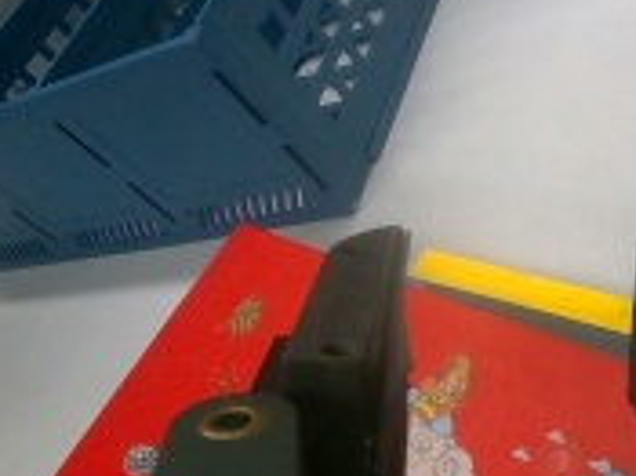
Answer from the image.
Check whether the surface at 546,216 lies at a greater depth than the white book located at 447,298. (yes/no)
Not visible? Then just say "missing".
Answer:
missing
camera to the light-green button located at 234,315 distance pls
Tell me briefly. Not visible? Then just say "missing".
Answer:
missing
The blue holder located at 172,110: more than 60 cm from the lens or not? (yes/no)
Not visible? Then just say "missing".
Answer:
no
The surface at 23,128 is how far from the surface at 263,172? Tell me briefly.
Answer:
I get 9.4 cm.
